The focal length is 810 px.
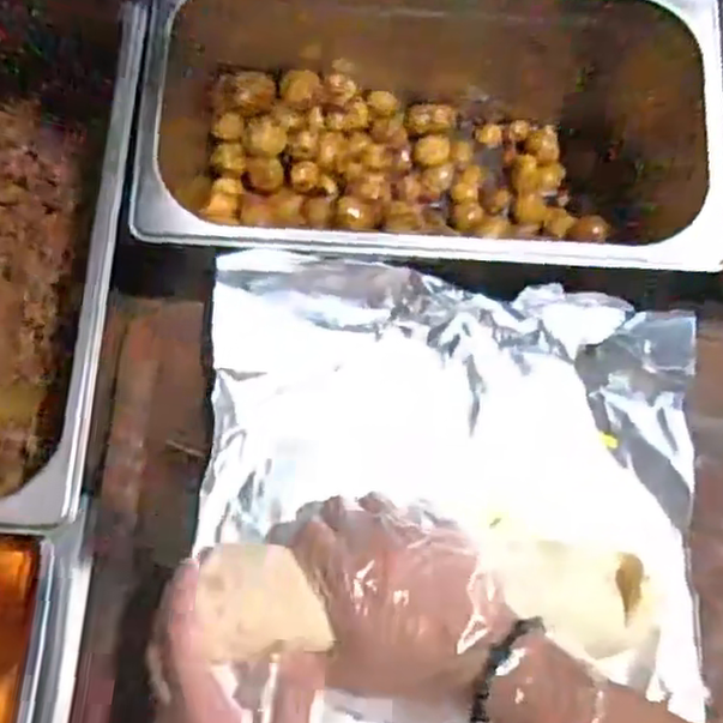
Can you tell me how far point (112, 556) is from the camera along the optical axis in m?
0.487

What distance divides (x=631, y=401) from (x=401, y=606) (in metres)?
0.204

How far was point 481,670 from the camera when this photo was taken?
1.272 ft

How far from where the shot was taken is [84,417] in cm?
39.4

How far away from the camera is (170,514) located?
49.8cm

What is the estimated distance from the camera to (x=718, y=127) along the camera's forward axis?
1.488 feet

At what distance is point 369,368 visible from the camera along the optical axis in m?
0.517

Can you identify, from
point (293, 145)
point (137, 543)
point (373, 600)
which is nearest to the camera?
point (373, 600)

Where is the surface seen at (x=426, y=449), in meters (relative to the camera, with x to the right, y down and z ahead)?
(0.041, 0.056, 0.519)

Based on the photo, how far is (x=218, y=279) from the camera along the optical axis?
499mm

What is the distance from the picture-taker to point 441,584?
403 millimetres

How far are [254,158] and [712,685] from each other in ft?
1.427

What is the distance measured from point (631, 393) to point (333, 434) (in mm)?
186

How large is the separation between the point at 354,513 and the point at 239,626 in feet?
0.277

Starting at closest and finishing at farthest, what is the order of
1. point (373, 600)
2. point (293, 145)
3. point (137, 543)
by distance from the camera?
point (373, 600)
point (137, 543)
point (293, 145)

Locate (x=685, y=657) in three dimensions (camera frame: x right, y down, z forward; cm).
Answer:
(18.7, 17.1, 47.3)

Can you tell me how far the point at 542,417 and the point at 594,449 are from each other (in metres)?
0.037

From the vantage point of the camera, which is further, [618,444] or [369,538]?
[618,444]

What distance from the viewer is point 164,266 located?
0.516 m

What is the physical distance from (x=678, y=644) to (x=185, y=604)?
28.7 cm

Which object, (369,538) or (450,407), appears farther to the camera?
(450,407)

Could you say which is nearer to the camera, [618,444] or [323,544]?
[323,544]

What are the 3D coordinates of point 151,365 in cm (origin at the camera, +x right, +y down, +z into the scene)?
(-13.3, 0.2, 51.4)
